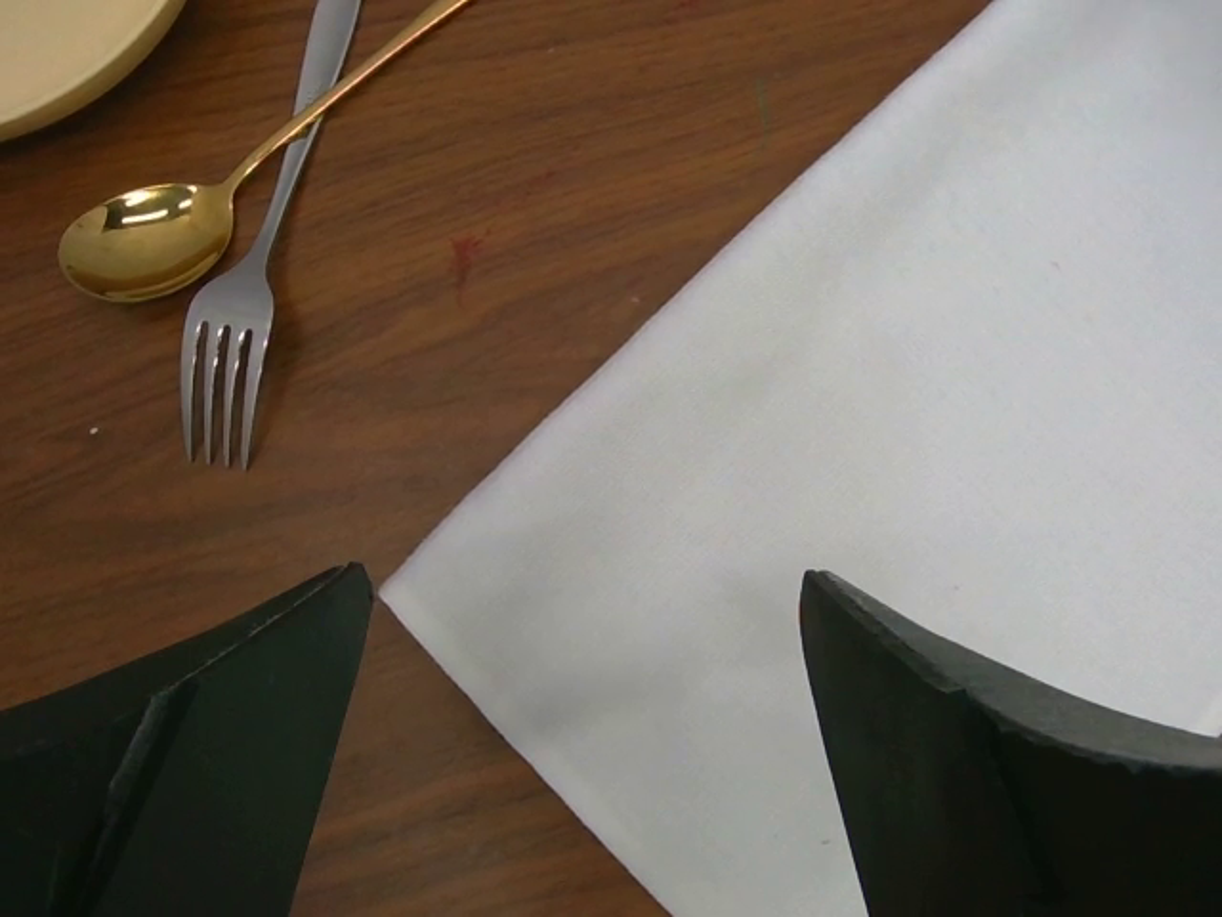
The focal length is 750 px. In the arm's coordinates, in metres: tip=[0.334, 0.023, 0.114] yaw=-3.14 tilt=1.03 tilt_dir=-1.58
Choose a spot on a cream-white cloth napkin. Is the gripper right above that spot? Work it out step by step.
Cream-white cloth napkin: at (936, 386)
Where the gripper would land: (584, 595)
Error right in the picture: about 0.125 m
Error up in the picture: about 0.075 m
Picture right, in the arm's axes = (cos(yaw), sin(yaw)) = (cos(-3.14), sin(-3.14)) = (-1.000, -0.002)
Picture up, in the arm's axes = (-sin(yaw), cos(yaw)) = (0.002, -1.000)
Move = error right * picture right + error up * picture up = 0.125 * (-1.000, -0.002) + 0.075 * (0.002, -1.000) = (-0.125, -0.075) m
Goal = tip + move = (0.334, 0.023) + (-0.125, -0.075) = (0.209, -0.052) m
Length of the move = sqrt((-0.125)^2 + (-0.075)^2) = 0.146 m
Lined up (within 0.02 m)? 0.146 >= 0.02, so no
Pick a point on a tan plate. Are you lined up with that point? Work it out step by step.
Tan plate: at (65, 48)
Where the gripper would land: (584, 595)
Error right in the picture: about -0.176 m
Error up in the picture: about 0.178 m
Picture right, in the arm's axes = (cos(yaw), sin(yaw)) = (cos(-3.14), sin(-3.14)) = (-1.000, -0.002)
Picture up, in the arm's axes = (-sin(yaw), cos(yaw)) = (0.002, -1.000)
Move = error right * picture right + error up * picture up = -0.176 * (-1.000, -0.002) + 0.178 * (0.002, -1.000) = (0.176, -0.178) m
Goal = tip + move = (0.334, 0.023) + (0.176, -0.178) = (0.510, -0.155) m
Length of the move = sqrt(0.176^2 + (-0.178)^2) = 0.250 m
Lined up (within 0.02 m)? 0.250 >= 0.02, so no
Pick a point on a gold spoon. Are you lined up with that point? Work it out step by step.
Gold spoon: at (155, 237)
Where the gripper would land: (584, 595)
Error right in the picture: about -0.137 m
Error up in the picture: about 0.109 m
Picture right, in the arm's axes = (cos(yaw), sin(yaw)) = (cos(-3.14), sin(-3.14)) = (-1.000, -0.002)
Picture up, in the arm's axes = (-sin(yaw), cos(yaw)) = (0.002, -1.000)
Move = error right * picture right + error up * picture up = -0.137 * (-1.000, -0.002) + 0.109 * (0.002, -1.000) = (0.137, -0.109) m
Goal = tip + move = (0.334, 0.023) + (0.137, -0.109) = (0.471, -0.086) m
Length of the move = sqrt(0.137^2 + (-0.109)^2) = 0.175 m
Lined up (within 0.02 m)? 0.175 >= 0.02, so no
